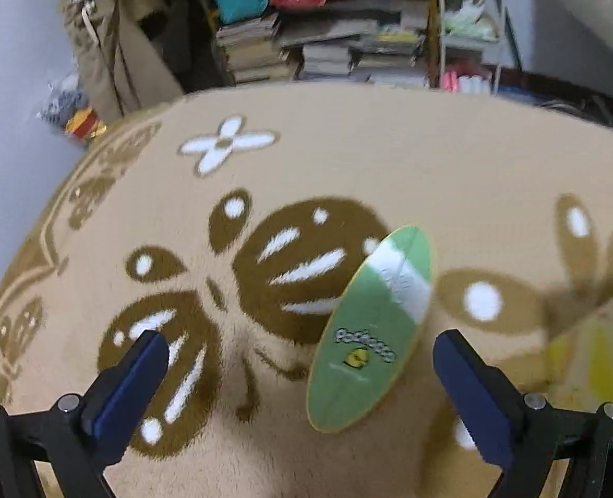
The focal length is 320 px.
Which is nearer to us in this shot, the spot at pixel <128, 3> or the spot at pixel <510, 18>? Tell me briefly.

Should be the spot at pixel <128, 3>.

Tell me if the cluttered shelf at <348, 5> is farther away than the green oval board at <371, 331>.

yep

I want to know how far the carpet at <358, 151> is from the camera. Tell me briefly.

About 28 cm from the camera.

